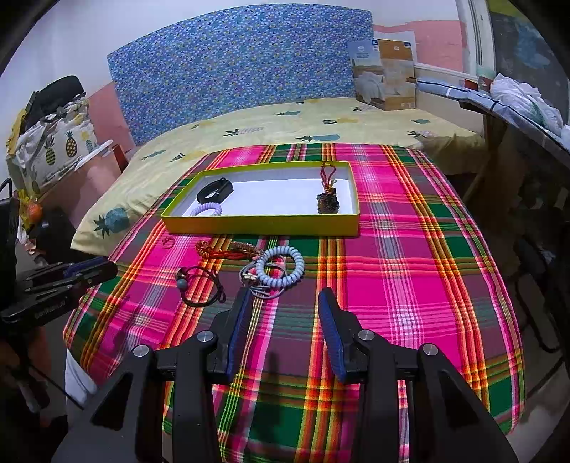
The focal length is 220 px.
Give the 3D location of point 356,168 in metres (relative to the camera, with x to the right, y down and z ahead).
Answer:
(0.139, -0.136, 0.389)

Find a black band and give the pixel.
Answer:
[214,189]

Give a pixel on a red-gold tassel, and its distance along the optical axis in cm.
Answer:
(221, 250), 26.7 cm

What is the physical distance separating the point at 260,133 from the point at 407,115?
919mm

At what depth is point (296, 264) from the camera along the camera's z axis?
229 millimetres

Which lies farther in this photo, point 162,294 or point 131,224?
point 131,224

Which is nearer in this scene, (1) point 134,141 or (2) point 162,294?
(2) point 162,294

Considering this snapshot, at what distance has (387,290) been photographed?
0.647ft

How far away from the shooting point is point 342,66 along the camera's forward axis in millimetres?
1221

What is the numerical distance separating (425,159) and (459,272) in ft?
1.039

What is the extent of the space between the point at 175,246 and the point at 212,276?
0.096 meters

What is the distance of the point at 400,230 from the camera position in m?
0.255

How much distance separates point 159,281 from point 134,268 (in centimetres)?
6.4

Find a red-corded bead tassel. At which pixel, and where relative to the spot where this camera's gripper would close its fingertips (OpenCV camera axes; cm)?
(327,197), offset (5.7, -9.1, 15.4)

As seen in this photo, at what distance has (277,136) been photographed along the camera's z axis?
82.6 cm

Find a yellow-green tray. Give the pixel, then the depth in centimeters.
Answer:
(260, 224), 26.5 centimeters

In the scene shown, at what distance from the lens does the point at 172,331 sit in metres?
0.188

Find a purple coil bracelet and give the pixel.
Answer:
(206, 207)

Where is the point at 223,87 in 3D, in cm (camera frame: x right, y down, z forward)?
(-40.9, -103.0, 118.4)

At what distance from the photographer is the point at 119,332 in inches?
7.30

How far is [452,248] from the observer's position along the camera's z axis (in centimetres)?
21.8

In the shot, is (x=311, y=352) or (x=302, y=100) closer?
(x=311, y=352)

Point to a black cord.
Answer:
(201, 284)
